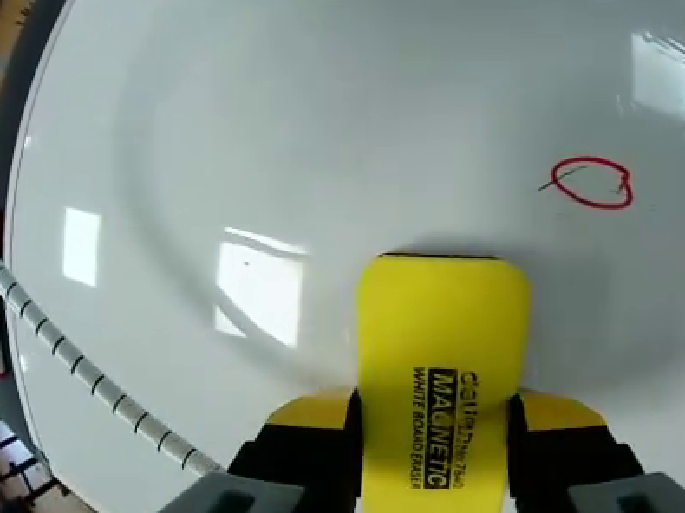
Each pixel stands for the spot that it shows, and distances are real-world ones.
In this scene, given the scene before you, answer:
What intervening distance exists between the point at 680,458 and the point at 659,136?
0.534ft

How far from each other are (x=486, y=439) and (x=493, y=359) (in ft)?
0.084

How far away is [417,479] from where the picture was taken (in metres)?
0.096

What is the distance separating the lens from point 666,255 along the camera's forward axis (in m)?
0.103

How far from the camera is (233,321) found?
143 millimetres

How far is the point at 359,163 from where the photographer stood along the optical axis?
0.128 metres

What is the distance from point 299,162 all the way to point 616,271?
0.128 m

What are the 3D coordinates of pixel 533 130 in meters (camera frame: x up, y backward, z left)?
(0.046, -0.114, -0.068)

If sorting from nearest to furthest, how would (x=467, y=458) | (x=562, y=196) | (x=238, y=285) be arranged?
(x=467, y=458) < (x=562, y=196) < (x=238, y=285)

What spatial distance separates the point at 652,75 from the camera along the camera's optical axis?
0.099 m

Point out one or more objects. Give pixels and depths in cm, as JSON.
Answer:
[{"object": "yellow eraser", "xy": [444, 330], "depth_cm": 9.5}]

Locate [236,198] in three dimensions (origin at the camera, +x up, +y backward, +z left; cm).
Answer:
(2.2, -14.0, 4.3)

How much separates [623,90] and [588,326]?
9.9 cm

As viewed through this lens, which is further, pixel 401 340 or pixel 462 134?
pixel 462 134

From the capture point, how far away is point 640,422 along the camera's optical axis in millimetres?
108

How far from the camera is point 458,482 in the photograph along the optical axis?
93 mm

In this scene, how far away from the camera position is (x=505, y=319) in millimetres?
91

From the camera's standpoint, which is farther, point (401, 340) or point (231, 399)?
point (231, 399)
